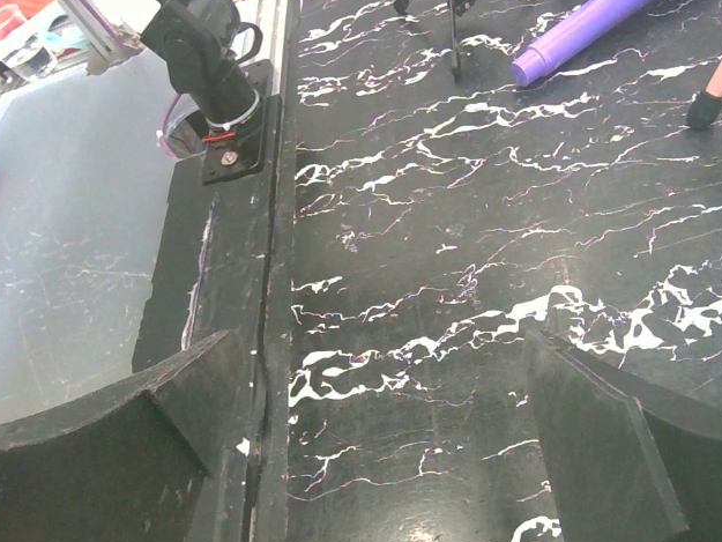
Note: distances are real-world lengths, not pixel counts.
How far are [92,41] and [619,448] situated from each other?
932 millimetres

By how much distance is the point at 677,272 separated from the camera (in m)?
0.313

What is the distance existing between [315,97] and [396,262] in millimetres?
260

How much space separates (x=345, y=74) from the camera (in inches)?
22.27

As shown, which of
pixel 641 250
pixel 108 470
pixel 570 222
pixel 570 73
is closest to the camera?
pixel 108 470

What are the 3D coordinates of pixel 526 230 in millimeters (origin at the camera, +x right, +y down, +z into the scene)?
(125, -30, 371)

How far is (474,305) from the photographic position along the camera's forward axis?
353 millimetres

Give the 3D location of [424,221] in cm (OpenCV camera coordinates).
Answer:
(5.3, -4.1, 41.1)

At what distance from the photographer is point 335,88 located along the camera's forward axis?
0.559 meters

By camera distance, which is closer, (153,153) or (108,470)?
(108,470)

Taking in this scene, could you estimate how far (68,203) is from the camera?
617 millimetres

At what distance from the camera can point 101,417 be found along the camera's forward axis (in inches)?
3.48

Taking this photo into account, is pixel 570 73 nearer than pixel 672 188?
No

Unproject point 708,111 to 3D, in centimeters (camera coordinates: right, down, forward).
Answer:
(25.6, -11.8, 35.3)

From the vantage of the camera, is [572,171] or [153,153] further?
[153,153]

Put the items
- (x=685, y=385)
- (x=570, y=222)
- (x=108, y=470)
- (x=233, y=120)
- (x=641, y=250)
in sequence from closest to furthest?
(x=108, y=470)
(x=685, y=385)
(x=641, y=250)
(x=570, y=222)
(x=233, y=120)

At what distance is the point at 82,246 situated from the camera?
1.828 feet

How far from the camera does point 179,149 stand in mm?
594

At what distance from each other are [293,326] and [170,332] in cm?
11.9

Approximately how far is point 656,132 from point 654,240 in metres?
0.104

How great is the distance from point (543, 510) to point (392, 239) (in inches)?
8.90

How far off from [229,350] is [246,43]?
2.057 ft

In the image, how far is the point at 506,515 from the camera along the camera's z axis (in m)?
0.274
